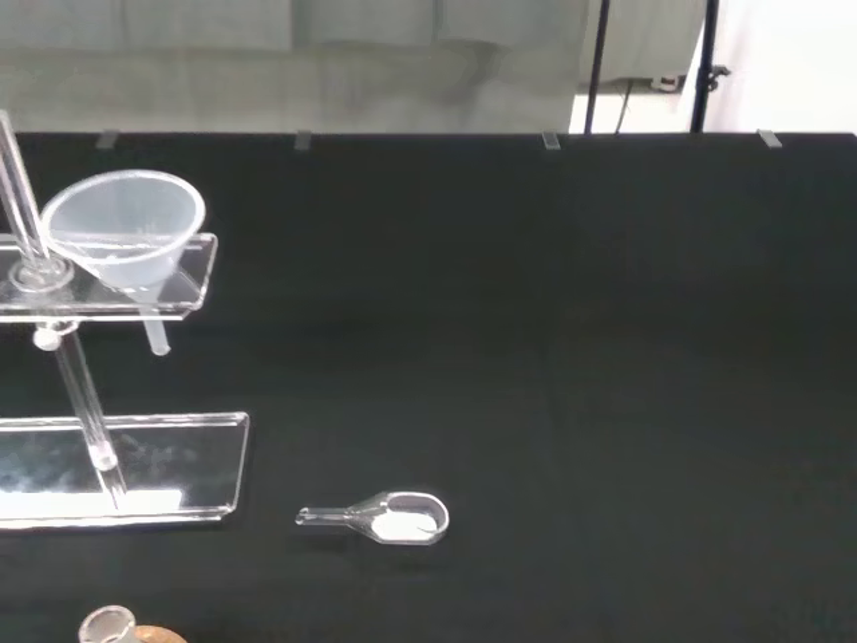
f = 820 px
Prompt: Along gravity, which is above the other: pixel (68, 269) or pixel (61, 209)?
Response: Pixel (61, 209) is higher.

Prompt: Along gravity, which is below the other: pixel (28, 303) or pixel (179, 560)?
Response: Pixel (179, 560) is lower.

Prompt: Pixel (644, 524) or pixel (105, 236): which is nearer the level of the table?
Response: Pixel (644, 524) is lower.

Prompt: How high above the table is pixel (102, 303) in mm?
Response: It's 182 millimetres up.

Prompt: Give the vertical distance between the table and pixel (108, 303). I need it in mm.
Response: It's 182 millimetres up.

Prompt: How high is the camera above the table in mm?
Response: It's 486 millimetres up.

